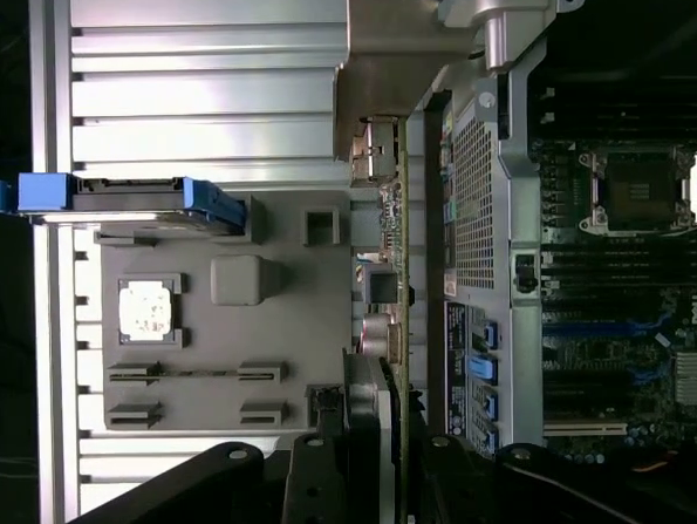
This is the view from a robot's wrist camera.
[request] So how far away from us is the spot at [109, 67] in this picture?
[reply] ~408 millimetres
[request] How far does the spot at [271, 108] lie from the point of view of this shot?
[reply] ~409 millimetres
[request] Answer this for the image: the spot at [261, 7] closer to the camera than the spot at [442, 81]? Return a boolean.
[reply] false
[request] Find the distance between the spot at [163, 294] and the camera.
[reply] ~384 millimetres
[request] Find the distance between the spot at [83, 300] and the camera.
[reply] ~406 millimetres
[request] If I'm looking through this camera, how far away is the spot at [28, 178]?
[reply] ~247 millimetres
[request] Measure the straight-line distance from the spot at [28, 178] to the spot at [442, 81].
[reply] ~274 millimetres
